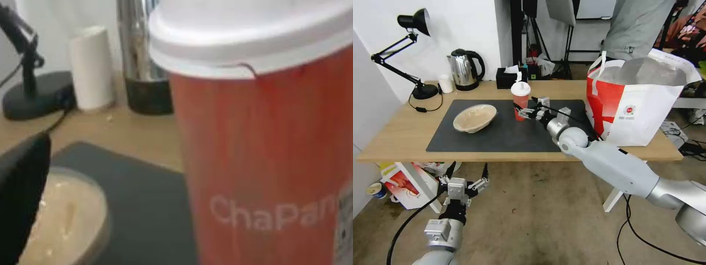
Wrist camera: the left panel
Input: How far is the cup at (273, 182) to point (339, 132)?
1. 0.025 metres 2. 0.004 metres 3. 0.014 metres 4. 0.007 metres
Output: 1.
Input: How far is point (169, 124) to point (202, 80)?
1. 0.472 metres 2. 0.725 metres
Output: 1.
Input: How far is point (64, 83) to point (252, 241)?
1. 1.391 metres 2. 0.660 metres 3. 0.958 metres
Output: 2.
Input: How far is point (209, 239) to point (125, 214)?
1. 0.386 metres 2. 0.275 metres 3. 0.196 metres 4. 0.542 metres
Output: 2.
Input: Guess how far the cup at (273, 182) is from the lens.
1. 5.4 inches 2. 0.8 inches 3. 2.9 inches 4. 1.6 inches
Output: 1.
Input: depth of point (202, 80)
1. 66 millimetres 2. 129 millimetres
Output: 2.
